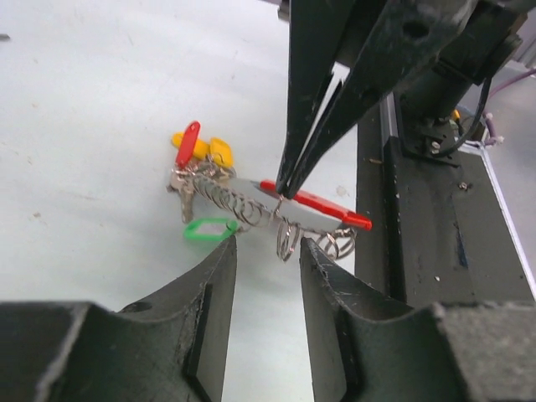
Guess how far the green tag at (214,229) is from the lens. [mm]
approx. 261 millimeters
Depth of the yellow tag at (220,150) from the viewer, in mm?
approx. 307 millimeters
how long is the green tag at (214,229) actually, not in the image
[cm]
approx. 4 centimeters
